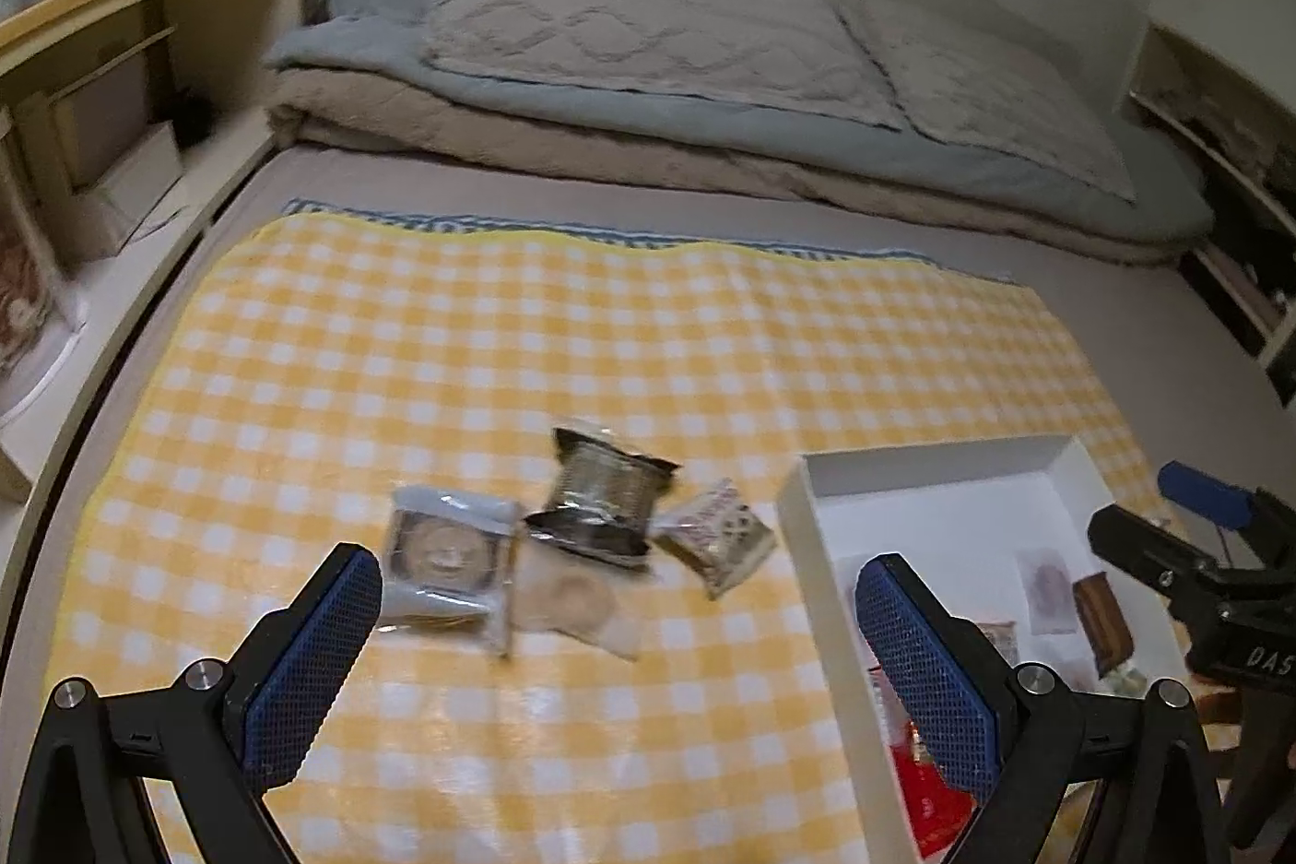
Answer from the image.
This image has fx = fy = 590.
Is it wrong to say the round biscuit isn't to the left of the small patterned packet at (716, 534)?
yes
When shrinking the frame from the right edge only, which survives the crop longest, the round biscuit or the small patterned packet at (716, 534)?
the round biscuit
